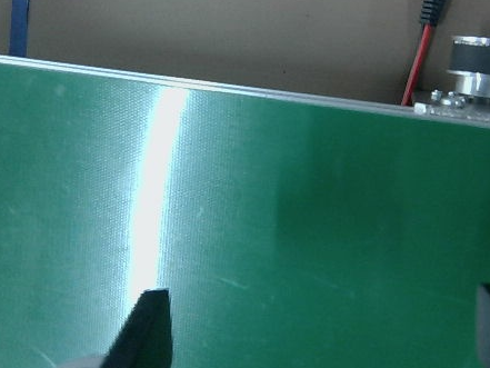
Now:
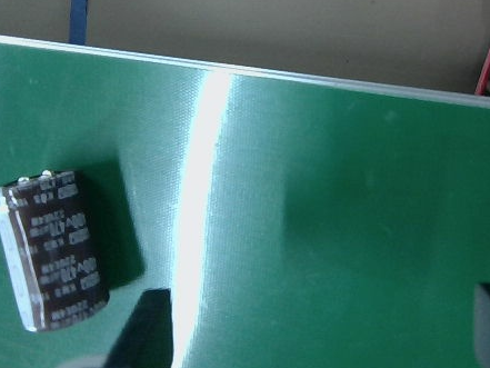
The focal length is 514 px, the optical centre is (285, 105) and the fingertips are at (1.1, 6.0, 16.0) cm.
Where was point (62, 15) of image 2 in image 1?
[2, 25]
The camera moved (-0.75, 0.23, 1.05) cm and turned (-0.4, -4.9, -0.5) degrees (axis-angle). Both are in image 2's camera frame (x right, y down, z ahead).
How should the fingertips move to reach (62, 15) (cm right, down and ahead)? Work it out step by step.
Match in image 1: (2, 25)
Lens distortion: small
Without the rotation = (2, 25) rotated by (0.4, 4.9, 0.5) degrees = (57, 23)
Shift in y = 23 - 15 = 8 px, too small to triangulate
Depth by eye ≈ 27.3 cm
Right of the camera = (x - centre x) · depth / focal length = (62 - 285) · 27.3 / 514 = -11.8 cm
Down from the camera = (y - centre y) · depth / focal length = (15 - 105) · 27.3 / 514 = -4.8 cm
From the fingertips = (right, down, depth) - fingertips = (-11.8, -4.8, 27.3) - (1.1, 6.0, 16.0) = (-12.9, -10.8, 11.3) cm
Is that point where the fingertips would close? no
